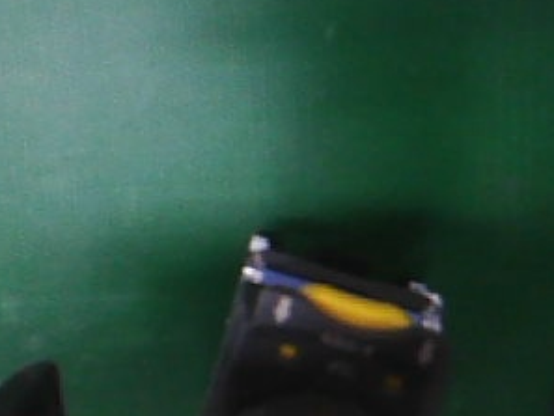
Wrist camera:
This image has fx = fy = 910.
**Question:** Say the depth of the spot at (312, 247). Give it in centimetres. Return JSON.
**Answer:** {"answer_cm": 14.4}

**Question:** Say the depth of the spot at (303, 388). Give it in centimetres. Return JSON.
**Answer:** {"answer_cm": 12.0}

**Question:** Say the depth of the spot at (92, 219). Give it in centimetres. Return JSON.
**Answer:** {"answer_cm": 14.6}

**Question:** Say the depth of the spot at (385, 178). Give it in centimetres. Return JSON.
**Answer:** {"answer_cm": 14.2}

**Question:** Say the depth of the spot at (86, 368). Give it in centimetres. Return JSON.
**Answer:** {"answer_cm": 15.1}

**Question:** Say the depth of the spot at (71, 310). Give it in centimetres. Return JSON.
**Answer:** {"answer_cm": 14.9}

